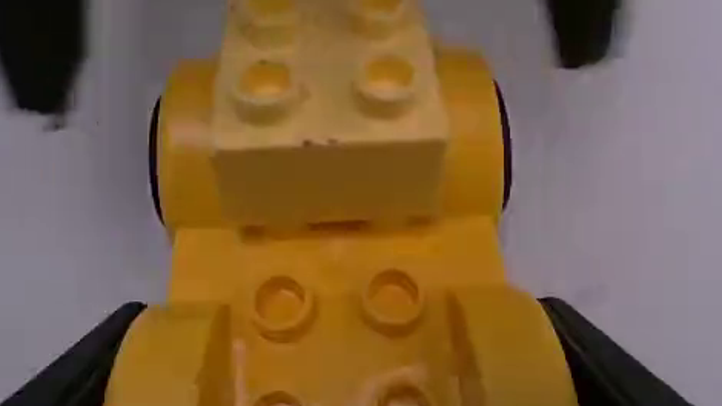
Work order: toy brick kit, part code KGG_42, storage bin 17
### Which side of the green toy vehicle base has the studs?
The toy vehicle base is yellow, not green, and its studs are on the top.

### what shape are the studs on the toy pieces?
round, short cylinders

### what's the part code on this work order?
KGG_42

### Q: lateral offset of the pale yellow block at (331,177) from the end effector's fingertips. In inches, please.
left 0.1 inches

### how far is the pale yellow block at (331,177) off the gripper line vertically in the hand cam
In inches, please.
up 1.1 inches

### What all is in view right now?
A toy brick sitting on a toy vehicle base with wheels, on a plain pale surface, plus dark gripper tips at the top edge.

